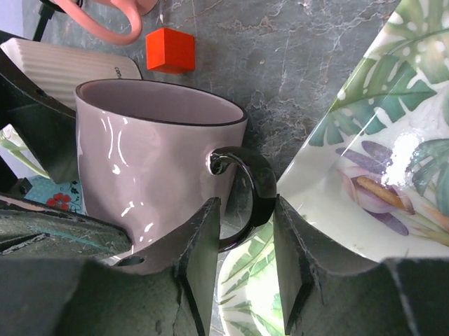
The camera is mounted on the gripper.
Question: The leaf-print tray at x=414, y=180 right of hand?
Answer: yep

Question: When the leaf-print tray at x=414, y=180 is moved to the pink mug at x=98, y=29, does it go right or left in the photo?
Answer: left

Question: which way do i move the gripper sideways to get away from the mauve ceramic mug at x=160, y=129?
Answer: right

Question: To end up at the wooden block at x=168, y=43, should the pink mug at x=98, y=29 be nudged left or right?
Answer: right

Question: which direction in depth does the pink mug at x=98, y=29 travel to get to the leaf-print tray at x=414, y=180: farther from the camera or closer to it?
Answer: closer

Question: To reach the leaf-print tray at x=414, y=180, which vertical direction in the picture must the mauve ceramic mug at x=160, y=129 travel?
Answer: down

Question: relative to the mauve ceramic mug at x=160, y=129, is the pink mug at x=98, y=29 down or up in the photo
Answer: up

